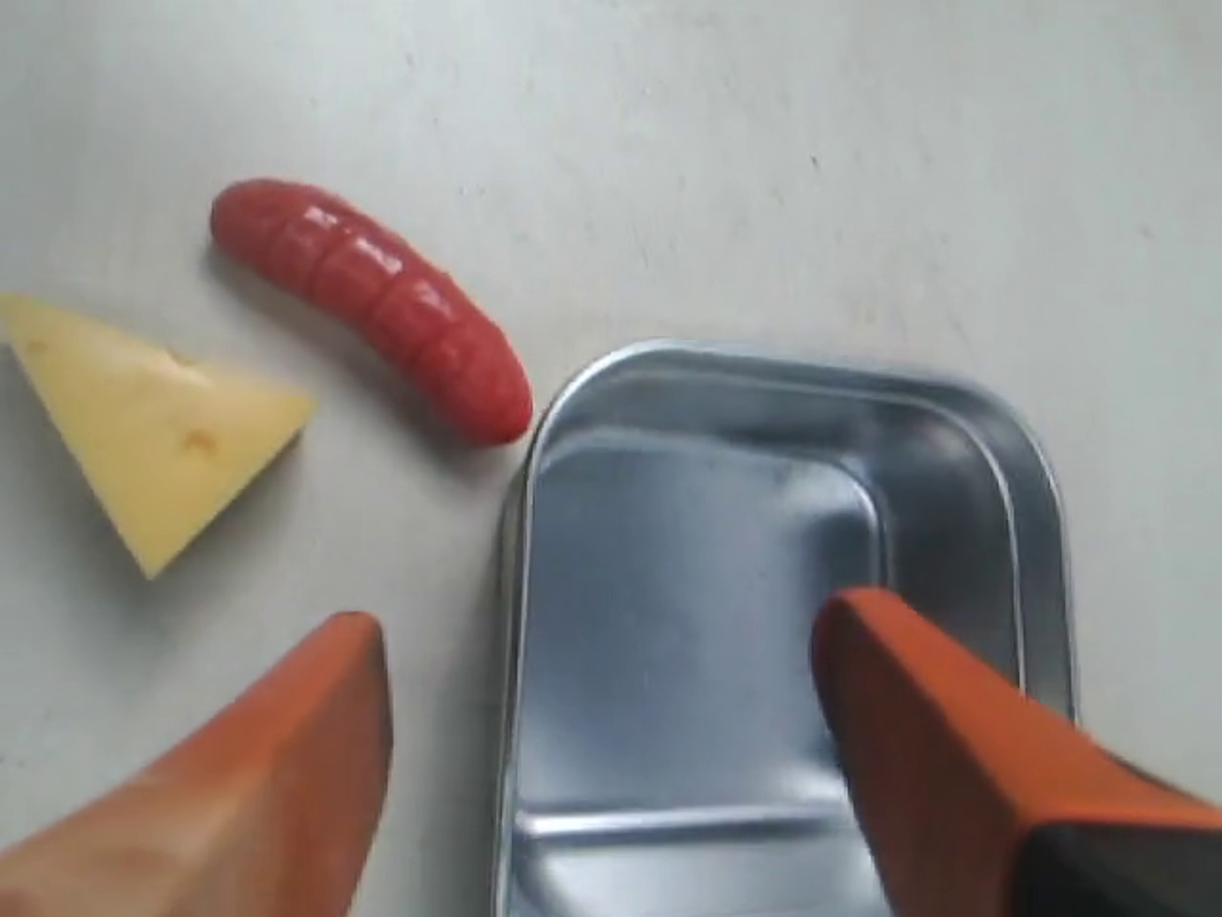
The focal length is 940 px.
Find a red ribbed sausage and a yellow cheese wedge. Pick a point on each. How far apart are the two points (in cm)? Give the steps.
Red ribbed sausage: at (373, 306), depth ≈ 23.4 cm
Yellow cheese wedge: at (142, 419), depth ≈ 20.2 cm
Difference in the image plane ≈ 4.9 cm
Depth difference = 23.4 - 20.2 = 3.2 cm
Straight-line distance = √(difference in the image plane² + depth difference²) = √(4.9² + 3.2²) = 5.9 cm
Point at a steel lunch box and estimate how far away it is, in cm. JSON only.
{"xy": [713, 556], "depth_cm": 27.9}
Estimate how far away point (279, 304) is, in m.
0.25
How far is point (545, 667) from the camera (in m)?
0.26
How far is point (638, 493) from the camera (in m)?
0.27
